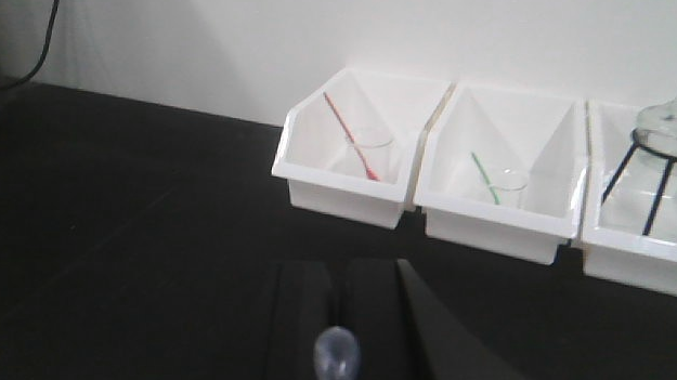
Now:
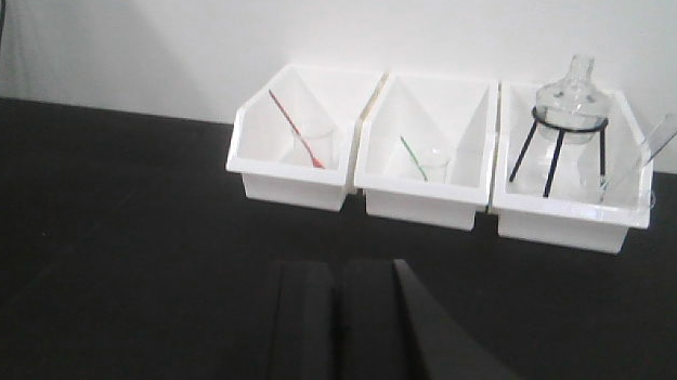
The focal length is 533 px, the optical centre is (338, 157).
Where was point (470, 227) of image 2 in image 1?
[549, 262]
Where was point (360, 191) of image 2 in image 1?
[418, 209]
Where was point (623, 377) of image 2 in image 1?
out of view
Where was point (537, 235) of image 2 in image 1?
[630, 280]
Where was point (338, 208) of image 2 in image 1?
[393, 225]
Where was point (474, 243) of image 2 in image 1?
[553, 279]
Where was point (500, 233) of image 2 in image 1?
[587, 271]
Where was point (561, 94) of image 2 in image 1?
[671, 118]
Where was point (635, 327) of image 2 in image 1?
out of view
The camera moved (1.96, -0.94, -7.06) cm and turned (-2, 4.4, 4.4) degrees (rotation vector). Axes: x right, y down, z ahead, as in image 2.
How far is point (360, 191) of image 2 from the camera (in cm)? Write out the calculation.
In image 1: (418, 209)
Lens distortion: small
With the camera's turn undone = (418, 209) rotated by (2, -4.4, -4.4) degrees = (379, 185)
Parallax in x = 379 - 360 = 19 px
Pixels from centre = 379 - 338 = 41 px
Depth = (focal length · move right - pixels from centre · move ahead) / parallax = (533 · 1.96 - 41 · (-7.06)) / 19 = (1044.68 - (-289.46)) / 19 = 1334.14 / 19 = 70.2 cm
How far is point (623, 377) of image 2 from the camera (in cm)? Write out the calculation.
In image 1: out of view, so can't triangulate
Depth by eye ≈ 45.0 cm
